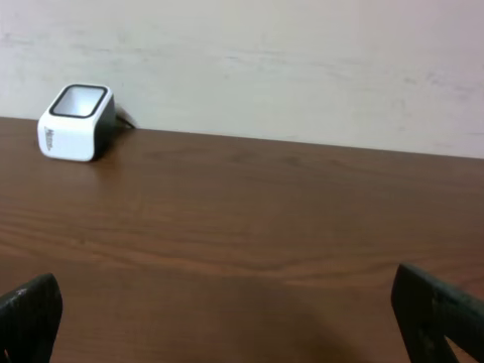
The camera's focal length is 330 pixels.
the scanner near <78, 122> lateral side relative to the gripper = Left.
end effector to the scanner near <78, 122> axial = 39 centimeters.
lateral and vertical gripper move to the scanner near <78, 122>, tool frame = Left: 21 centimeters and down: 5 centimeters.
